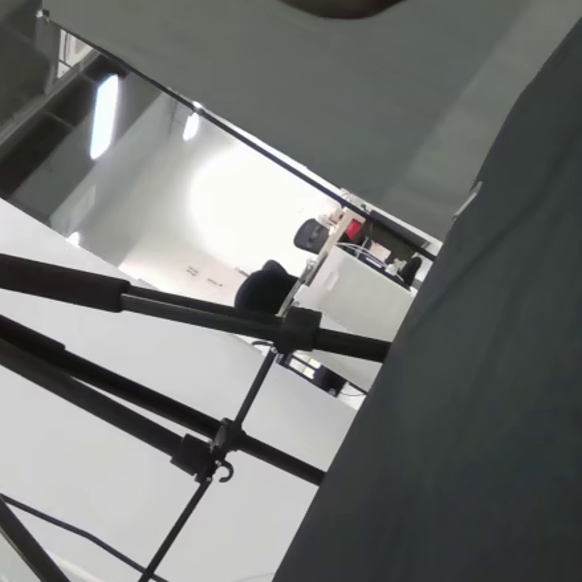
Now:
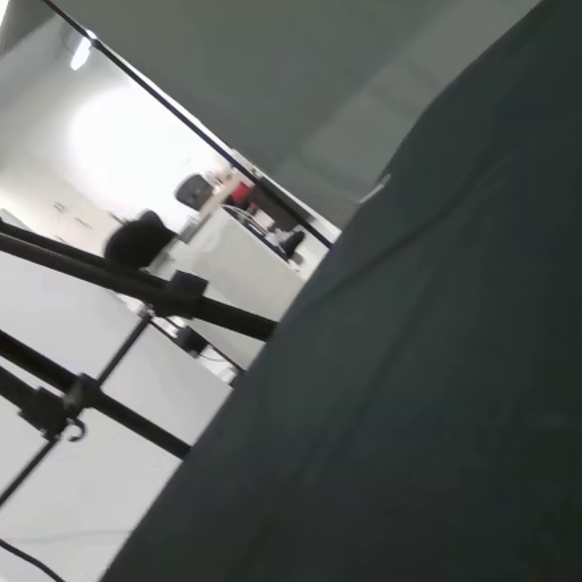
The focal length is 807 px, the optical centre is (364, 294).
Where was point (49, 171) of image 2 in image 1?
[177, 238]
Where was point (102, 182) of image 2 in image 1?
[225, 240]
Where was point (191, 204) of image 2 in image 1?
[310, 249]
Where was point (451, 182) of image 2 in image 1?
[537, 175]
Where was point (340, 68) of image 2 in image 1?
[428, 90]
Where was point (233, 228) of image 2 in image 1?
[350, 264]
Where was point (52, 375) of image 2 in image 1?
[196, 423]
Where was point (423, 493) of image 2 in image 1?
[530, 473]
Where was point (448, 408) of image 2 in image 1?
[548, 390]
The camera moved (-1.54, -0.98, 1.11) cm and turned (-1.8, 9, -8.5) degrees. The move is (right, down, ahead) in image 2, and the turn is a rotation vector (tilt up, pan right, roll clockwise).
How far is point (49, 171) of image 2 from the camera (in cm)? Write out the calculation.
Match in image 1: (177, 238)
Lens distortion: small
Without the rotation = (177, 238) rotated by (1.8, -9, 8.5) degrees = (50, 171)
Disparity in x = 50 - 49 = 1 px, too small to triangulate
Depth by eye ≈ 698.3 cm
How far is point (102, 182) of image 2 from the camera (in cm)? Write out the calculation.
Match in image 1: (225, 240)
Lens distortion: small
Without the rotation = (225, 240) rotated by (1.8, -9, 8.5) degrees = (102, 181)
Disparity in y = 181 - 182 = -1 px, too small to triangulate
Depth by eye ≈ 700.4 cm
